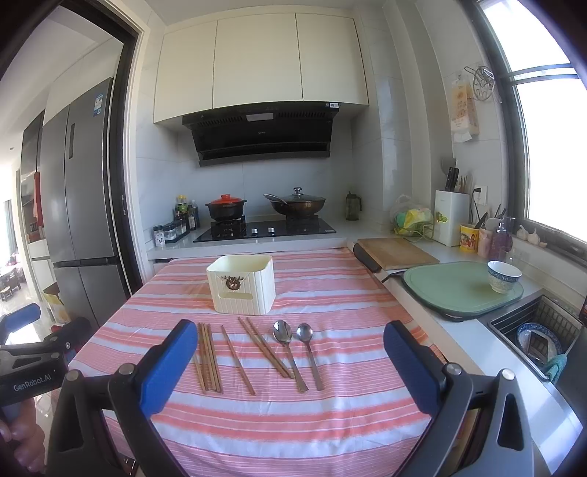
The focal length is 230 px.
Which is further into the scene, the wooden board at [394, 254] or the red-lidded pot?
=> the red-lidded pot
Measure the width of the red-lidded pot from the image. Report lengths in inches. Roughly is fine. Spell it out.
=> eight inches
what's the real distance the red-lidded pot at [227, 207] to the wooden board at [394, 254]
Report lengths in inches. Roughly is fine. Spell it out.
=> thirty-six inches
